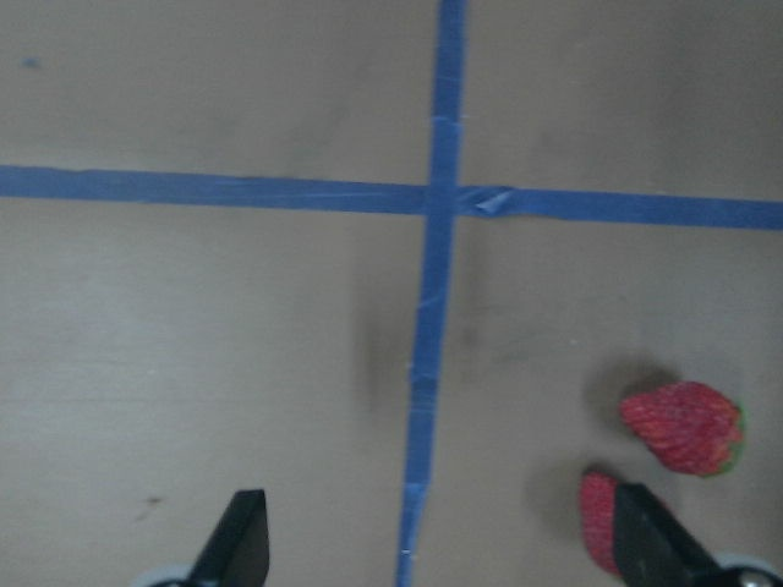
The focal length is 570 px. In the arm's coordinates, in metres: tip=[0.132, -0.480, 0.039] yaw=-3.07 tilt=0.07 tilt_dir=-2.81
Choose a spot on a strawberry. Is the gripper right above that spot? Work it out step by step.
Strawberry: at (689, 424)
Spot straight below the gripper: (419, 445)
Error right in the image ≈ 0.085 m
Error up in the image ≈ 0.012 m
Image right, in the arm's axes = (cos(yaw), sin(yaw)) = (cos(-3.07), sin(-3.07)) = (-0.997, -0.072)
Image up, in the arm's axes = (-sin(yaw), cos(yaw)) = (0.072, -0.997)
Move = error right × image right + error up × image up = 0.085 × (-0.997, -0.072) + 0.012 × (0.072, -0.997) = (-0.084, -0.018) m
Target = tip + move = (0.132, -0.480) + (-0.084, -0.018) = (0.048, -0.498) m
Length of the move = √((-0.084)² + (-0.018)²) = 0.086 m
Lined up (within 0.02 m)? 0.086 ≥ 0.02, so no
